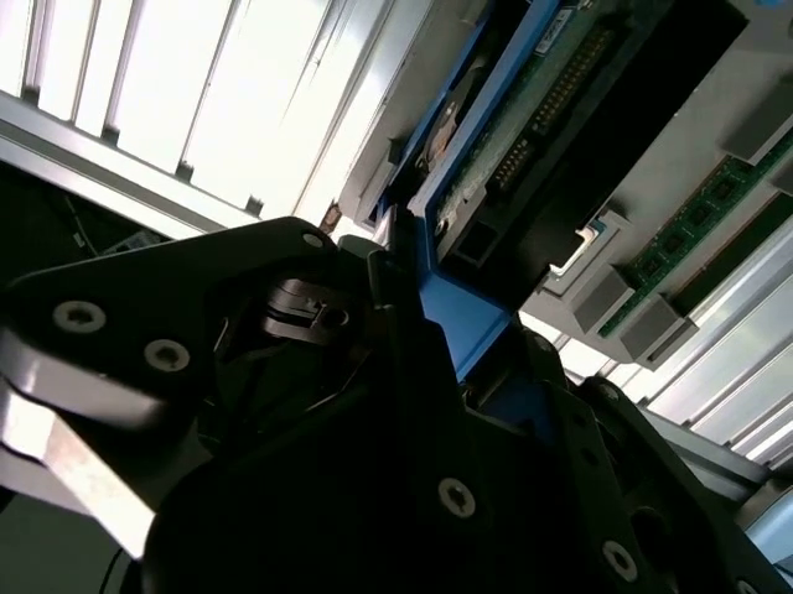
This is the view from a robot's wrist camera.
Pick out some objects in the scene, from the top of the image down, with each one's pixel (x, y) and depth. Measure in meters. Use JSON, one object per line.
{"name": "green RAM module", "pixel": [734, 178], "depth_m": 0.227}
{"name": "green RAM module", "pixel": [778, 209], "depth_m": 0.242}

